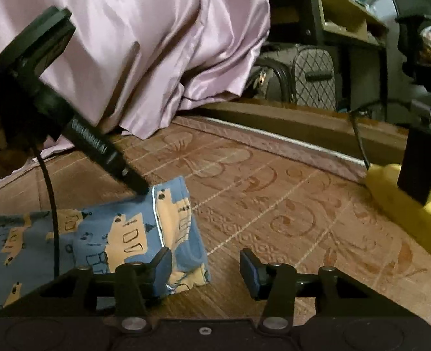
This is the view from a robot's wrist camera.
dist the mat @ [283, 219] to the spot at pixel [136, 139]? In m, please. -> roughly 0.334 metres
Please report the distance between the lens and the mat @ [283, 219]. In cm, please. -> roughly 21.7 centimetres
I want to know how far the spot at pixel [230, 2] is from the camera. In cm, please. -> roughly 47.1 centimetres
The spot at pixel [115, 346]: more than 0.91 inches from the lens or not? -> yes
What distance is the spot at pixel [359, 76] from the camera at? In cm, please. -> roughly 143.4 centimetres
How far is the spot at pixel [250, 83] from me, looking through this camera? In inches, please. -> roughly 17.8 inches
